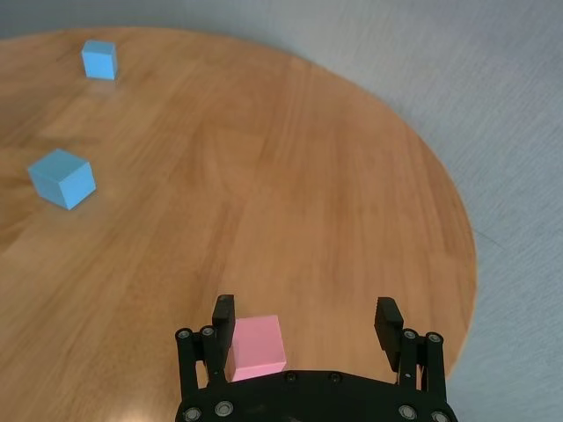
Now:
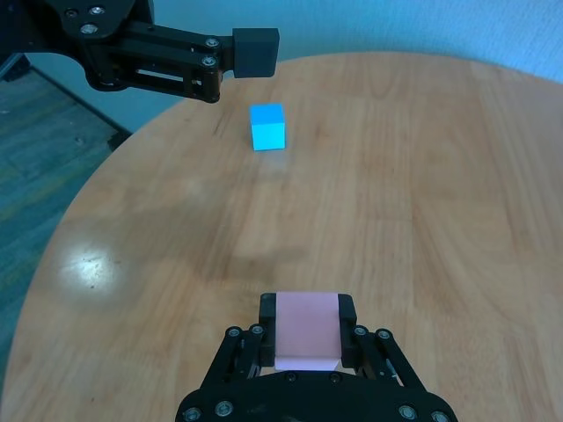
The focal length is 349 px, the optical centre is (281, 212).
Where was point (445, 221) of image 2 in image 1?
[217, 140]
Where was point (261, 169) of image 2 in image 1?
[88, 89]
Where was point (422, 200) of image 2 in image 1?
[207, 126]
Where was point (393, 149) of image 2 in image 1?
[203, 95]
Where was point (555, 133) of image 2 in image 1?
[326, 106]
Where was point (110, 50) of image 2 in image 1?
out of view
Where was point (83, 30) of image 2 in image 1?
out of view
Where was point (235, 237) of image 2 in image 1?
[44, 125]
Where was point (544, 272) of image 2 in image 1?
[271, 175]
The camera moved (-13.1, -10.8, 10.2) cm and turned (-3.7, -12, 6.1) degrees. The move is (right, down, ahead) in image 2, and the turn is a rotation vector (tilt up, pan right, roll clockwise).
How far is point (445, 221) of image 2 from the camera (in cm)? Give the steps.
In image 1: (217, 140)
Lens distortion: small
Without the rotation = (217, 140) rotated by (3.7, 12, -6.1) degrees = (282, 121)
Shift in x = 282 - 445 = -163 px
Pixels from centre = 282 - 281 = 1 px
Depth = (focal length * move right - pixels from centre * move ahead) / shift = (349 * (-13.1) - 1 * 10.2) / (-163) = (-4571.9 - 10.2) / (-163) = -4582.1 / (-163) = 28.1 cm
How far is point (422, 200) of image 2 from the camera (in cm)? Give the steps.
In image 1: (207, 126)
Lens distortion: small
Without the rotation = (207, 126) rotated by (3.7, 12, -6.1) degrees = (271, 109)
Shift in x = 271 - 422 = -151 px
Pixels from centre = 271 - 281 = -10 px
Depth = (focal length * move right - pixels from centre * move ahead) / shift = (349 * (-13.1) - (-10) * 10.2) / (-151) = (-4571.9 - (-102)) / (-151) = -4469.9 / (-151) = 29.6 cm
